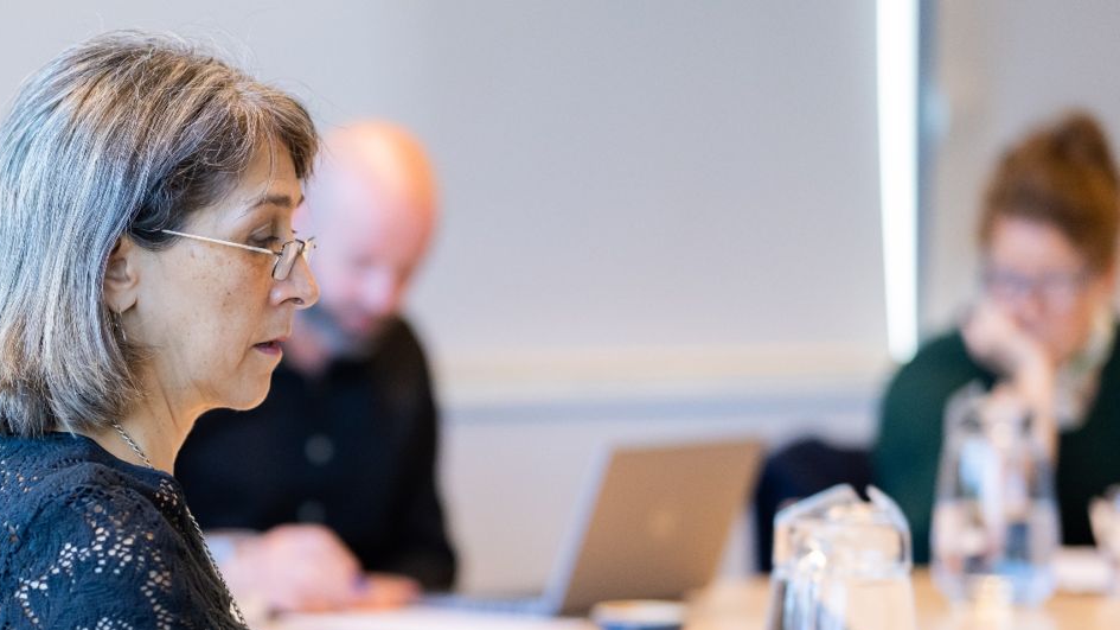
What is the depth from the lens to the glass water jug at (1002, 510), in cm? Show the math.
Edge pixels: (1007, 391), (989, 606)
Real size parallel to the image plane ~ 18.5 cm
Size in pixels = sqrt((1007 - 989)**2 + (606 - 391)**2) = 216 px
Focal length ~ 6030 px
Depth = focal length * real size / size in pixels = 6030 * 18.5 / 216 = 516.5 cm
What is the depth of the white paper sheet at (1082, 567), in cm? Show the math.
Edge pixels: (1054, 574), (1119, 574)
Real size parallel to the image plane ~ 5.8 cm
Size in pixels = 1119 - 1054 = 65 px
Depth = focal length * real size / size in pixels = 6030 * 5.8 / 65 = 538.1 cm
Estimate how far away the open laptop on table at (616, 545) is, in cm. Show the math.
Edge pixels: (436, 603), (763, 443)
Real size parallel to the image plane ~ 30.6 cm
Size in pixels = sqrt((763 - 436)**2 + (603 - 443)**2) = 364 px
Depth = focal length * real size / size in pixels = 6030 * 30.6 / 364 = 506.9 cm
